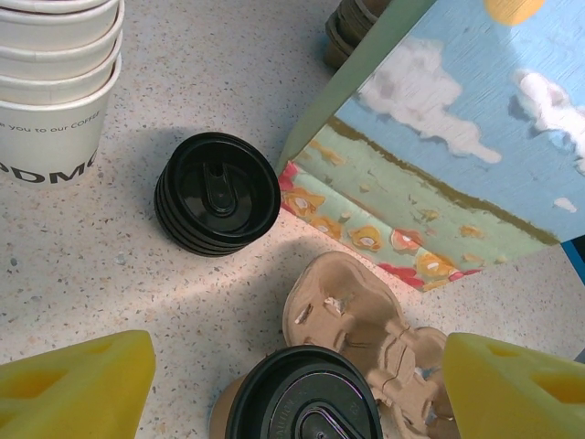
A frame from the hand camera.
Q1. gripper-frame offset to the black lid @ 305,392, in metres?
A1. right by 0.005, down by 0.088, forward by 0.053

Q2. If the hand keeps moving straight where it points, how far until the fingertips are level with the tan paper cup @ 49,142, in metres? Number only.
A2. 0.127

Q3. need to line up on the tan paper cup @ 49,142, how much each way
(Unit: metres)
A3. left by 0.141, up by 0.021

